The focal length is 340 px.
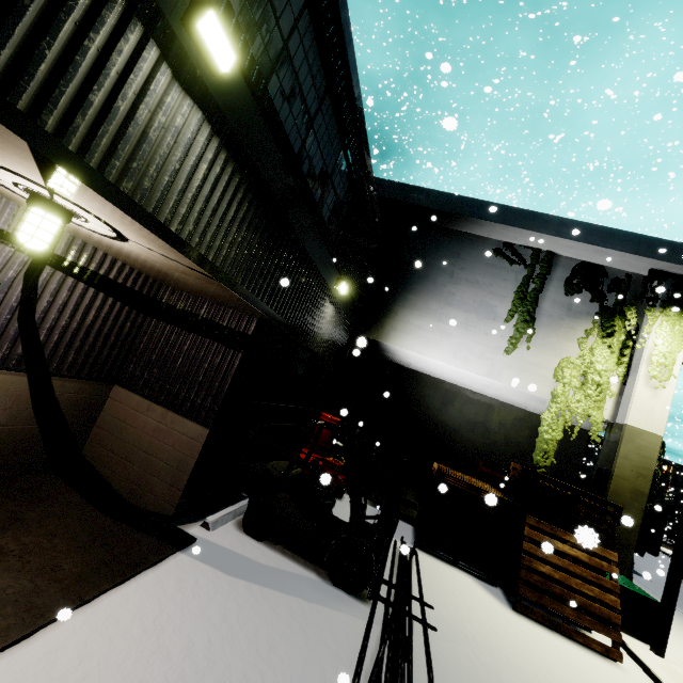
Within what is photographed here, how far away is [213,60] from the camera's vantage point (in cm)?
310

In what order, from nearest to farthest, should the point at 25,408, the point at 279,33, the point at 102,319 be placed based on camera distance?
the point at 279,33 → the point at 25,408 → the point at 102,319

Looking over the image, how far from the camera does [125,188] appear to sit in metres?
2.86

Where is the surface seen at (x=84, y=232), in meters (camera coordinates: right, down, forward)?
(-2.90, -1.24, 3.86)

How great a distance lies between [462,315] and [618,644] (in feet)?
28.9

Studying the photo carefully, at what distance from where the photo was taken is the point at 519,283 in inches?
471

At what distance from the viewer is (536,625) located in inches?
268

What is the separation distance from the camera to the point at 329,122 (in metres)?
5.90

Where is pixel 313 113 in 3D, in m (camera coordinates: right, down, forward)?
(-0.44, -3.57, 5.35)

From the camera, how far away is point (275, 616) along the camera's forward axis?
4.21 metres

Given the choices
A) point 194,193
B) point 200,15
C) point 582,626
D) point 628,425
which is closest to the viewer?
point 200,15

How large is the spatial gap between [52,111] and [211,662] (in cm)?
474

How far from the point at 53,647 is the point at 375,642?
3.54 metres

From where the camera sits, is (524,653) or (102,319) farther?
(524,653)

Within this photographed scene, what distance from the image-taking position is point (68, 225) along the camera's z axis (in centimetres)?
386

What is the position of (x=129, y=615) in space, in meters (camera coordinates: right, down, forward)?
(-2.12, 2.74, 3.42)

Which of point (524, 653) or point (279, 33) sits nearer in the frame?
point (279, 33)

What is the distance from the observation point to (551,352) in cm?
1128

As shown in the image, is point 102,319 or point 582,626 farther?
point 582,626

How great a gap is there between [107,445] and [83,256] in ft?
9.99

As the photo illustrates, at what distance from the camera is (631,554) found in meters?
9.32

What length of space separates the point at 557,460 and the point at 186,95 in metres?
16.1

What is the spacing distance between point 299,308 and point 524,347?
27.5 feet
